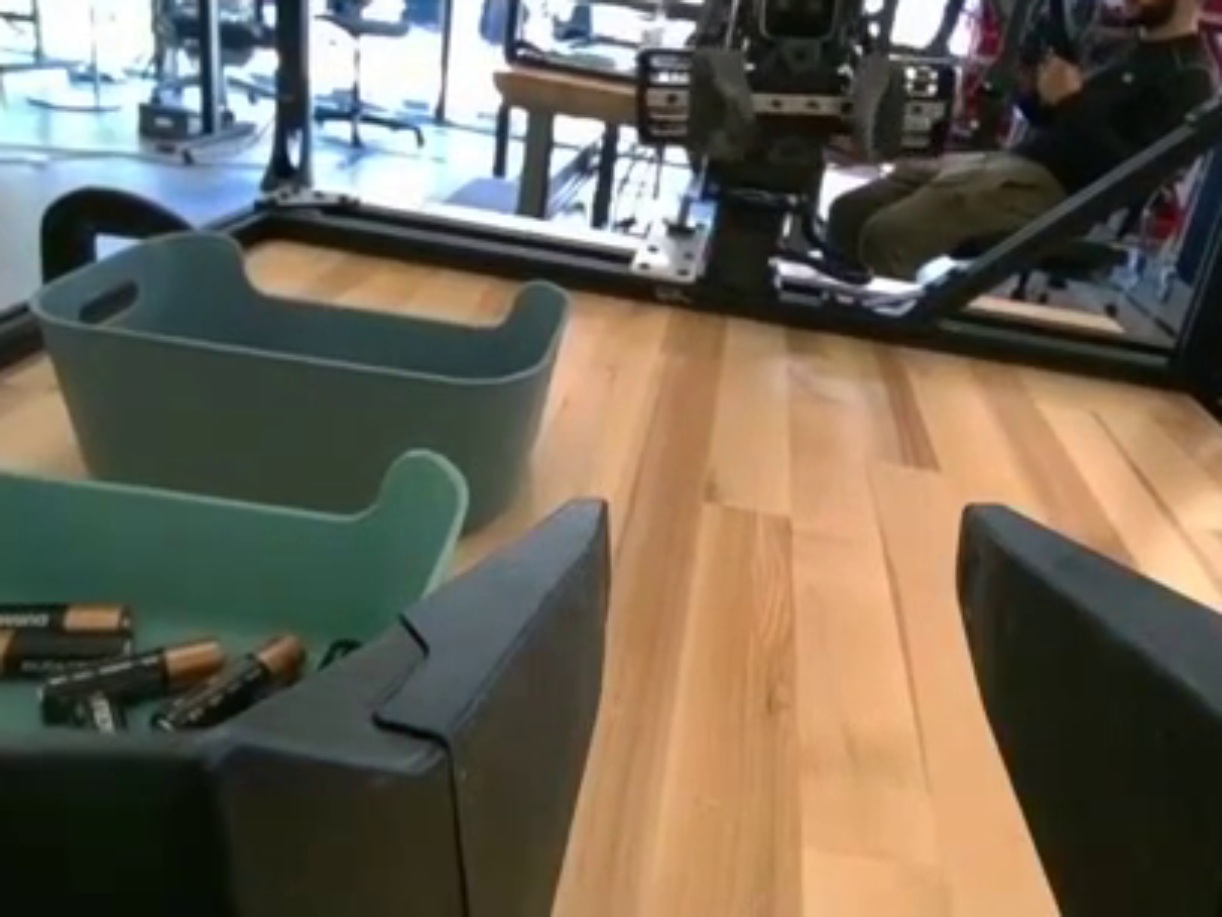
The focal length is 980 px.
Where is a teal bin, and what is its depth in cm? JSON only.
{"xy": [249, 397], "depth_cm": 37.4}
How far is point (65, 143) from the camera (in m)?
3.504
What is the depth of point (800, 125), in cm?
56.7
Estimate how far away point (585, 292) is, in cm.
75.1
